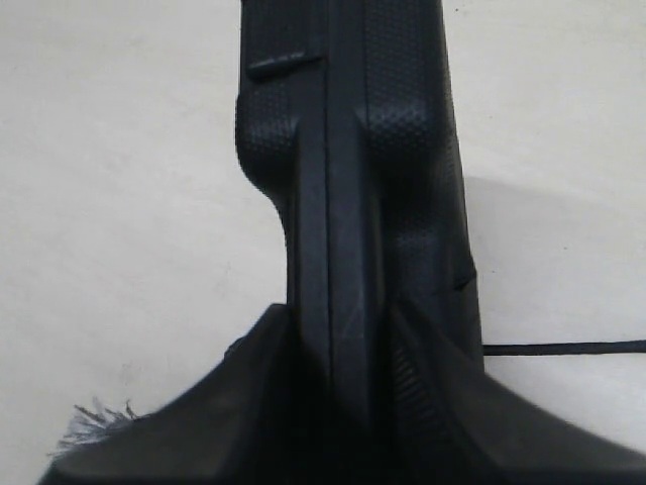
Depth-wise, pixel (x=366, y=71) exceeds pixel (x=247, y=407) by 4 centimetres.
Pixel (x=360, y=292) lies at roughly 10 centimetres from the camera.
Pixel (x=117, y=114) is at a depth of 43 centimetres.
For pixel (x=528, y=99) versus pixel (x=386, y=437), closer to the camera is pixel (x=386, y=437).
